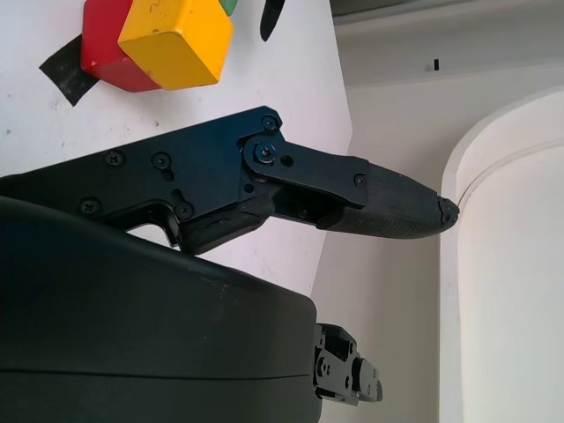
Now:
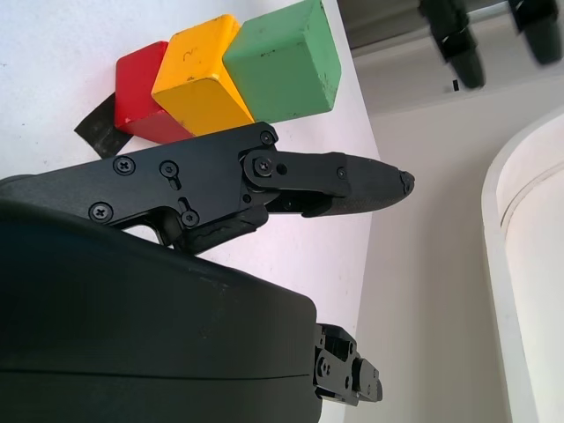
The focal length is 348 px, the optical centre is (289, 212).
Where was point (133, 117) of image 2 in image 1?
[99, 61]
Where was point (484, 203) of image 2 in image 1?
[444, 181]
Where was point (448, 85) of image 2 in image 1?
[429, 63]
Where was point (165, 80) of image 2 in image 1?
[131, 30]
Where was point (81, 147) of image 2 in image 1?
[46, 85]
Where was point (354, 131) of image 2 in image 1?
[329, 100]
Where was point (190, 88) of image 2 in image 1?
[155, 40]
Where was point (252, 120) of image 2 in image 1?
[216, 79]
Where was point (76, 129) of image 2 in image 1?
[41, 67]
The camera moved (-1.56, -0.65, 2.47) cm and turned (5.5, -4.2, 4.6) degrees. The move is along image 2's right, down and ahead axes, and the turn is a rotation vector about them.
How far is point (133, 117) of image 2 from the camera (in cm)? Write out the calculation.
Match in image 1: (99, 61)
Lens distortion: small
With the camera's turn undone = (99, 61) rotated by (-5.5, 4.2, -4.6) degrees = (127, 117)
Disparity in x = 127 - 133 = -6 px, too small to triangulate
Depth by eye ≈ 22.0 cm
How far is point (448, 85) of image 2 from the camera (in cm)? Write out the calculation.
Match in image 1: (429, 63)
Lens distortion: small
With the camera's turn undone = (429, 63) rotated by (-5.5, 4.2, -4.6) degrees = (442, 86)
Disparity in x = 442 - 448 = -6 px, too small to triangulate
Depth by eye ≈ 140.7 cm
